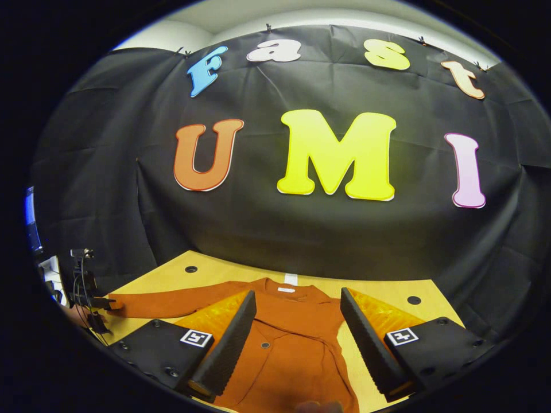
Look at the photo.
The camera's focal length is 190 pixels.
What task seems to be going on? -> Handling or folding a garment
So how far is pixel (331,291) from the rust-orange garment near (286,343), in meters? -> 0.280 m
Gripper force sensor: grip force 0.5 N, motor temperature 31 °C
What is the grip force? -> The grip force is 0.5 N.
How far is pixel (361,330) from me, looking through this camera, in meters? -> 0.075 m
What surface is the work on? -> A pale wooden table
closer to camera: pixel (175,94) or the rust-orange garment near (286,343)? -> The rust-orange garment near (286,343)
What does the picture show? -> A two-fingered gripper is held over a rust-orange garment on a pale wooden table, in front of a black cloth backdrop with colourful letters.
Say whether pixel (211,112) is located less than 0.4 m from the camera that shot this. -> No
